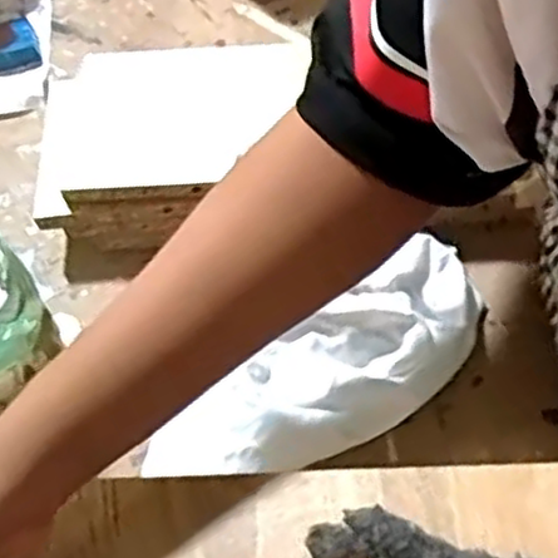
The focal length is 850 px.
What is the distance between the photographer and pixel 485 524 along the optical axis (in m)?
0.399

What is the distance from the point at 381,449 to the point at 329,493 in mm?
93

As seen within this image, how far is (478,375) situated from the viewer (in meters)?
0.518

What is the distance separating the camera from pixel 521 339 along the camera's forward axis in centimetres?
52.6

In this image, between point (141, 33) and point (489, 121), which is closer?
point (489, 121)

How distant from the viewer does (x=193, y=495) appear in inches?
16.56

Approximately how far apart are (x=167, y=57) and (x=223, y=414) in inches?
10.31

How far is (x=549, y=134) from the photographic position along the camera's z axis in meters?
0.297

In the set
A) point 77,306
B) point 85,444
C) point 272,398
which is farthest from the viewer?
point 77,306

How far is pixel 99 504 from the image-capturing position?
41.9 cm

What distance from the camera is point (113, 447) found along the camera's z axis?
1.284ft

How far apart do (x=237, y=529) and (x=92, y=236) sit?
0.799 ft

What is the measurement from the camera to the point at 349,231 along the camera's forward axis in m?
0.391

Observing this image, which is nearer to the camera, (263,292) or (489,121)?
(489,121)

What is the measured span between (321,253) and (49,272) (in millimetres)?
261

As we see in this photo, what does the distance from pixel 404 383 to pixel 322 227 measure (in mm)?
159

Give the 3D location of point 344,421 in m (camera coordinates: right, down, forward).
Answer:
(0.038, 0.081, 0.497)

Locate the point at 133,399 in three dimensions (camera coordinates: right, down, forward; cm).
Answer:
(-6.3, 5.1, 37.5)

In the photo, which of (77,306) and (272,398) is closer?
(272,398)

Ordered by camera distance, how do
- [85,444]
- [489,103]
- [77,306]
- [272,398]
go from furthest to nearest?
[77,306] > [272,398] > [85,444] > [489,103]

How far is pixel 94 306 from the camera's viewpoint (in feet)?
1.872

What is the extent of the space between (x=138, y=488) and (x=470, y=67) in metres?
0.255

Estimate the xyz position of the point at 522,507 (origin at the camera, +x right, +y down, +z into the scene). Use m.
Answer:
(0.112, 0.104, 0.400)
